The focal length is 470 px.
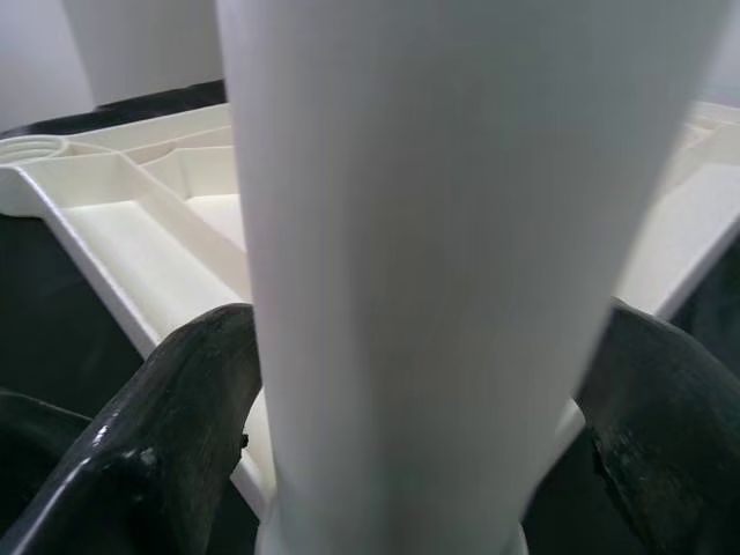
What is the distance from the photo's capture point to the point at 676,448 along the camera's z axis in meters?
0.062

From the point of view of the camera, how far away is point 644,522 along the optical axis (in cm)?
6.8

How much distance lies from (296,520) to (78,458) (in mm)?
35

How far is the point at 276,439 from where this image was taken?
77mm

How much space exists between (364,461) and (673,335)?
0.166ft

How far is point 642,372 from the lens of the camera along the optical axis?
69mm

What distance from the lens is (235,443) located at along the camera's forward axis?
7.0cm

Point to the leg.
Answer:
[461, 232]

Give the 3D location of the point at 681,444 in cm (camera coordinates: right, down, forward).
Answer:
(4.1, 2.3, 6.1)

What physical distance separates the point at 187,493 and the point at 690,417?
0.066 m

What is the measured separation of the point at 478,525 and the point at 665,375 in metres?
0.036

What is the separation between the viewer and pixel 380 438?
0.061 meters

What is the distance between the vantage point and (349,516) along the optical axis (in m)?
0.067

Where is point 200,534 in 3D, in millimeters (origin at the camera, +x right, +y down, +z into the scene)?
(-23, 36, 64)

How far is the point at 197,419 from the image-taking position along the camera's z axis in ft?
0.209
